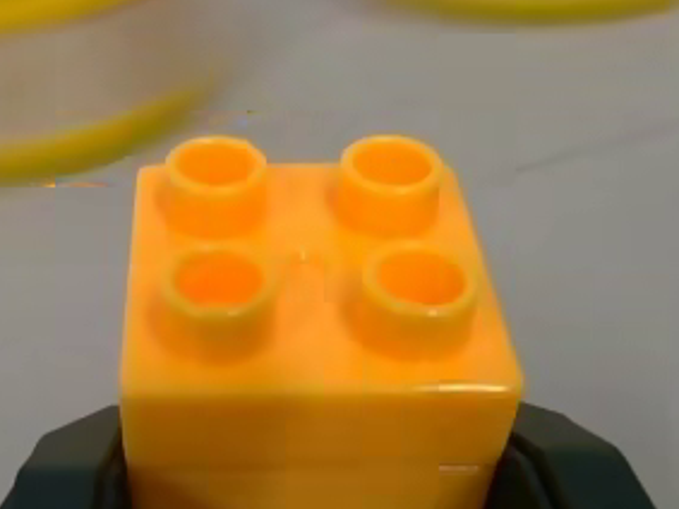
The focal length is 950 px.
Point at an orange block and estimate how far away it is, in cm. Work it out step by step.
Location: (315, 394)
Edges: (123, 390), (519, 390)
Apparent size = 519 − 123 = 396 px
Real size ≈ 3.1 cm
Distance from the camera = focal length × real size ÷ apparent size = 950 × 3.1 ÷ 396 = 7.4 cm
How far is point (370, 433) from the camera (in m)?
0.076
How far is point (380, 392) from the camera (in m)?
0.073
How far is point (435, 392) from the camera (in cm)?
7.3
